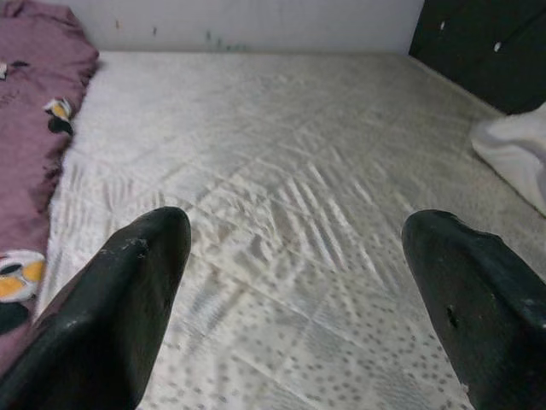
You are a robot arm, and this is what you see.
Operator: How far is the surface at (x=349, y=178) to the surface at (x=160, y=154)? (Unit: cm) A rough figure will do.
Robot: 41 centimeters
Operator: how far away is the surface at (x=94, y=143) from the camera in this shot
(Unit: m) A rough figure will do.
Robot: 0.77 meters
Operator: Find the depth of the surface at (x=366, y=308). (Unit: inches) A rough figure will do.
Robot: 20 inches
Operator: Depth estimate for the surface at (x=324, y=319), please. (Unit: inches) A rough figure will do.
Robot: 19 inches
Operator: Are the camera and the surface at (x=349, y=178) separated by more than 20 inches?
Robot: yes
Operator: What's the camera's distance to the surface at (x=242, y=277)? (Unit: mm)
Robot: 526 millimeters
